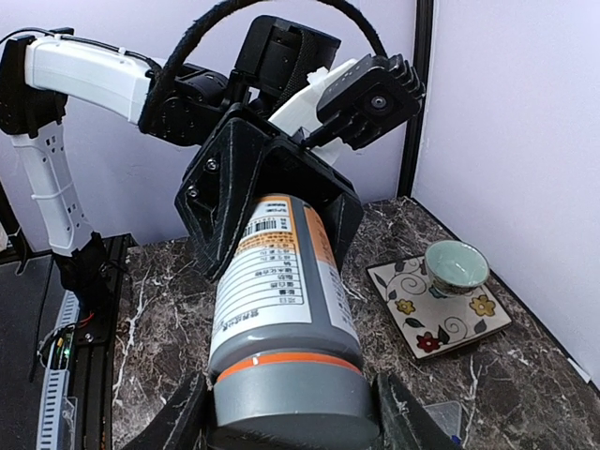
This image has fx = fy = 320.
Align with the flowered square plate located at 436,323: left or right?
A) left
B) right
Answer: B
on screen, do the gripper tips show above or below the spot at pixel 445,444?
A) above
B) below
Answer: A
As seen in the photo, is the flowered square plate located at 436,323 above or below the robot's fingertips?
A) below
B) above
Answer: B
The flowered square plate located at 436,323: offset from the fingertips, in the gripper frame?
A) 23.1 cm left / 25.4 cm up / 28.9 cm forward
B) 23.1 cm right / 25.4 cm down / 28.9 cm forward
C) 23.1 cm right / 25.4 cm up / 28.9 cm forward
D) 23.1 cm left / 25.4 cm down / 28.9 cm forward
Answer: B
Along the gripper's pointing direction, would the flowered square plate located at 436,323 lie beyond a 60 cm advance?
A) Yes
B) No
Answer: B
